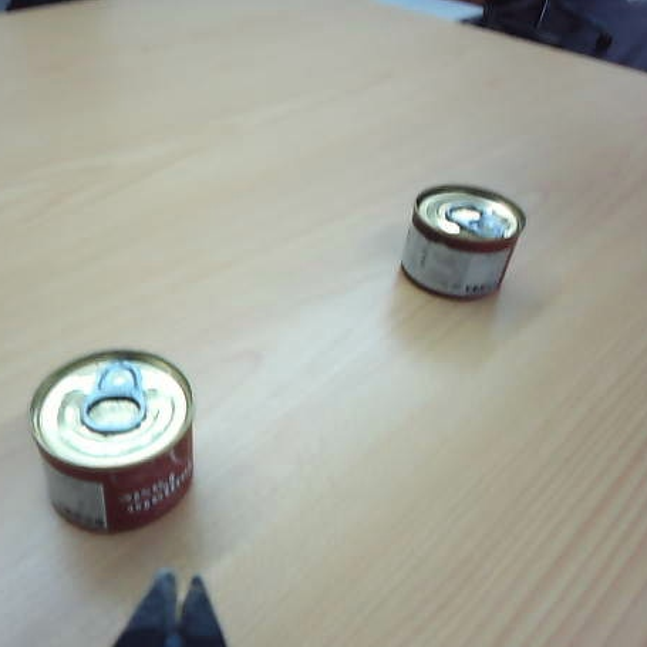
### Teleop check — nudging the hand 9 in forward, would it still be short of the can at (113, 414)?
nope

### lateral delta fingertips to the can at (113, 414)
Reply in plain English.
Lining my fingers up with the can at (113, 414) takes a sideways move of 3.6 cm left.

